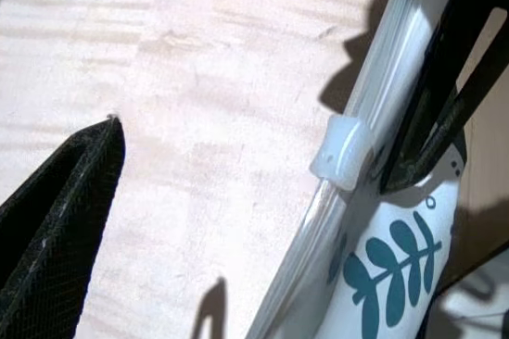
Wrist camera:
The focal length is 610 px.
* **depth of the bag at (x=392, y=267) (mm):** 152
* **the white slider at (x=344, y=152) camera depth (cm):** 11
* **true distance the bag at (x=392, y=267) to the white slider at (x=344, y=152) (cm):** 6
